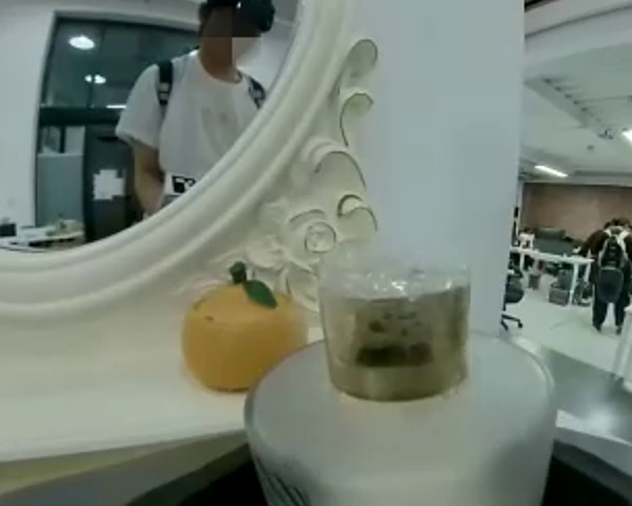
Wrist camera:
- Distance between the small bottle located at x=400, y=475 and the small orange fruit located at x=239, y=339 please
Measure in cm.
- 18.2 centimetres
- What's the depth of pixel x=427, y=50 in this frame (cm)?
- 39.9 centimetres
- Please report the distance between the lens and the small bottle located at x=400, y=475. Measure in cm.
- 5.2 centimetres
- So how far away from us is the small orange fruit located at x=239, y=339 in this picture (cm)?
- 21.9 centimetres
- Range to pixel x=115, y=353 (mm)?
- 253 millimetres
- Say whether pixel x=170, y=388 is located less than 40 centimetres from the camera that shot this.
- yes
